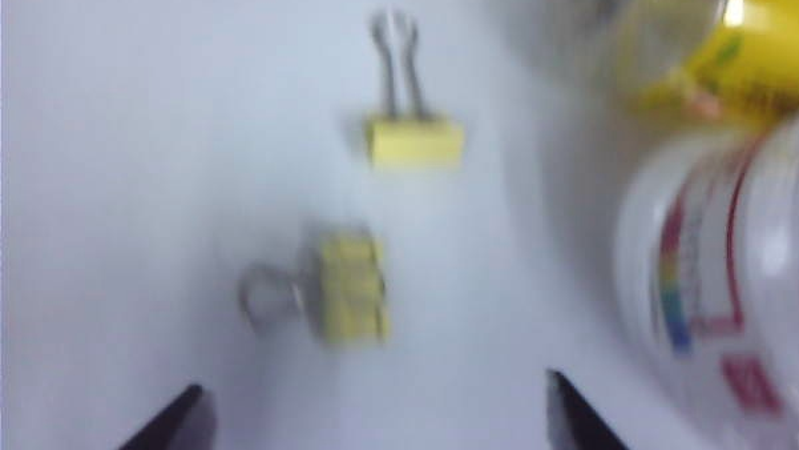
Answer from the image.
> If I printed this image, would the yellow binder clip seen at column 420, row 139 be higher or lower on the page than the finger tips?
Higher.
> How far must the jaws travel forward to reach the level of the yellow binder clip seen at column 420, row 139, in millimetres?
Roughly 82 millimetres.
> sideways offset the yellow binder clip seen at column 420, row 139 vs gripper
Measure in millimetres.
Right by 4 millimetres.
